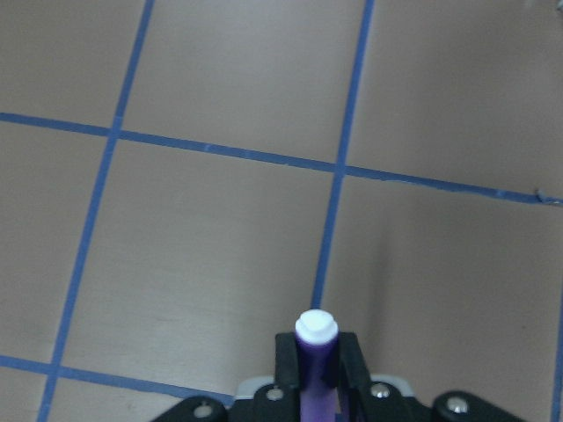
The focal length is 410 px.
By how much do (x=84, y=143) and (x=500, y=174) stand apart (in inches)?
17.16

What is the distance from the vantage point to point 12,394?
389 mm

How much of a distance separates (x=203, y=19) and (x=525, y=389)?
503mm

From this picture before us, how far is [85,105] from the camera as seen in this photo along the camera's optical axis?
43.5 cm

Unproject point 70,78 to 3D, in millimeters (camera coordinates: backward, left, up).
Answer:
(-440, 230, 145)

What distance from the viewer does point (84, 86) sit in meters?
0.44

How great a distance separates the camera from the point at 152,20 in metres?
0.45

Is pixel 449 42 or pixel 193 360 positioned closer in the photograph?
pixel 193 360

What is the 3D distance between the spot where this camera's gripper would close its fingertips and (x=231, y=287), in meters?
0.25

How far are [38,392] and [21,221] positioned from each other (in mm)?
168

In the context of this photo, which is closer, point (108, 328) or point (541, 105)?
point (108, 328)

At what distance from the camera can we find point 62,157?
426 mm

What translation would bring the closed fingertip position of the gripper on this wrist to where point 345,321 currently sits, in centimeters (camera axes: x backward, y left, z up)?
(-23.9, -4.8, -4.9)

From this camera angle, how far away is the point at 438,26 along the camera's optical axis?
44.8 cm

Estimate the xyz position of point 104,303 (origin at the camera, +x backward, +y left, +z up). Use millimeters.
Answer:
(-402, 177, -90)

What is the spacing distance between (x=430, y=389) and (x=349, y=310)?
0.345 feet

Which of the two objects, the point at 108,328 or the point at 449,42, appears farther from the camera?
the point at 449,42

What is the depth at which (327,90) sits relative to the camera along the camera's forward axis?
43.7cm

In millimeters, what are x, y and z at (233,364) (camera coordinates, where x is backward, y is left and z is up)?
(-393, 49, -146)

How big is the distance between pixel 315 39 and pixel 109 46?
22.5 centimetres

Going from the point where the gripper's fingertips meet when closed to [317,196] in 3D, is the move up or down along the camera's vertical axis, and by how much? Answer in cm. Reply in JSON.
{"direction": "up", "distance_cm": 7.4}

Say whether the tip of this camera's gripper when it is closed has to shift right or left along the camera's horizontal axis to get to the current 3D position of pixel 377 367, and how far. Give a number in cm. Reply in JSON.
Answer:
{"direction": "right", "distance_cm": 7.8}

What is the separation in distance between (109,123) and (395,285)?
0.34 m

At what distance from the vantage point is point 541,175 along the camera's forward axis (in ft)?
1.38

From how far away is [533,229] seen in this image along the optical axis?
16.27 inches
